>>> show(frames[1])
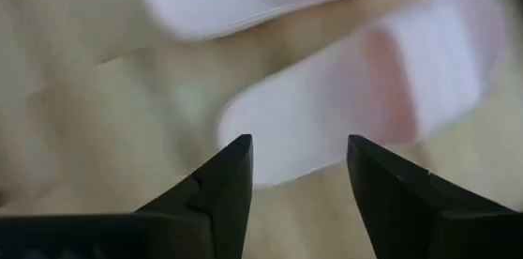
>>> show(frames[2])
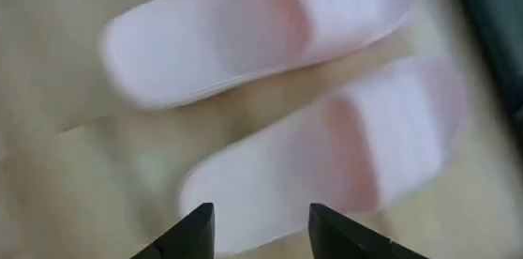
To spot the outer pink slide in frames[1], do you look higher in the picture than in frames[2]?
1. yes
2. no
1. yes
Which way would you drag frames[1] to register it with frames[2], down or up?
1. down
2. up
1. down
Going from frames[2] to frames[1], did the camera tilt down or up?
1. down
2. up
1. down
